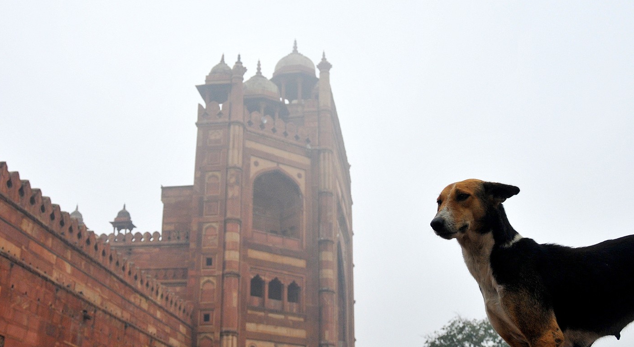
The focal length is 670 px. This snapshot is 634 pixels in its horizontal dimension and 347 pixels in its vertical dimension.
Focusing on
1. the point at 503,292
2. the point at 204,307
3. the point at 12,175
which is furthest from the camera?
the point at 204,307

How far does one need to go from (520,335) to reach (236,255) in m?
26.7

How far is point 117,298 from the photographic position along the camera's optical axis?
65.6 ft

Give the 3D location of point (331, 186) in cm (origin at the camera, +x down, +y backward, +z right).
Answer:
(68, -3463, 75)

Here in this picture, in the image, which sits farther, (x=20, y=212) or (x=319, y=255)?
(x=319, y=255)

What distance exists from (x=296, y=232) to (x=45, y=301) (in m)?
18.6

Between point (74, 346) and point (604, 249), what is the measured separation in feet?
52.0

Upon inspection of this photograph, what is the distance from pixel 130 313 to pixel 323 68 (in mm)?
21168

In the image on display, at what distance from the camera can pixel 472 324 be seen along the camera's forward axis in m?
31.4

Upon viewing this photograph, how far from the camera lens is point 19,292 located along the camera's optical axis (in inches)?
572

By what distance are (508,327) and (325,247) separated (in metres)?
29.5

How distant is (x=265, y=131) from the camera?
33613 mm

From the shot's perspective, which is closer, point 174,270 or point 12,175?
point 12,175

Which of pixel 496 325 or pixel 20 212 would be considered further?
pixel 20 212

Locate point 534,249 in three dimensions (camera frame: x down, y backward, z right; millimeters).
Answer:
(399, -3560, 1141)

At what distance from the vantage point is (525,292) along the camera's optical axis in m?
3.38

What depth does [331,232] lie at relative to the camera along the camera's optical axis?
3343 centimetres

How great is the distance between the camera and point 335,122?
3913 centimetres

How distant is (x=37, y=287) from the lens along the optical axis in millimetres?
15401

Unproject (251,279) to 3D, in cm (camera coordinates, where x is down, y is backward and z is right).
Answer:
(485, -3061, -302)

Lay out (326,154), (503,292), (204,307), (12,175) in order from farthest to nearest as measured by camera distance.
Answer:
(326,154)
(204,307)
(12,175)
(503,292)

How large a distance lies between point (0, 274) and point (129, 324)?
7.15m

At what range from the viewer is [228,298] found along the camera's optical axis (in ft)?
94.5
